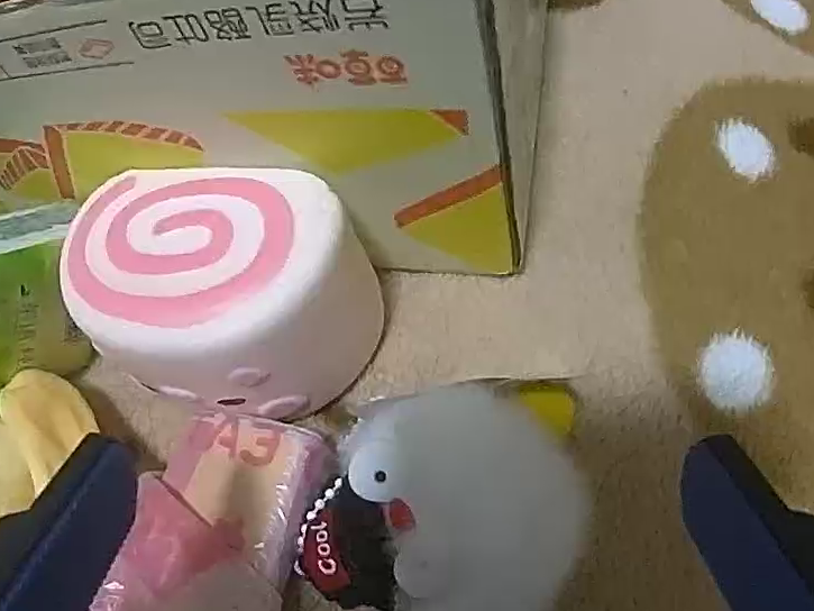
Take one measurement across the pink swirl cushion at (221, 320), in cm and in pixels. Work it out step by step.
Actual size ≈ 6.1 cm
Edge pixels: (220, 408), (225, 168)
Size in pixels = √((225 − 220)² + (408 − 168)²) = 240 px
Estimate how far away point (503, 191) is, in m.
0.166
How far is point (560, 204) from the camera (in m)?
0.208
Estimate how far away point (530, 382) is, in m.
0.163
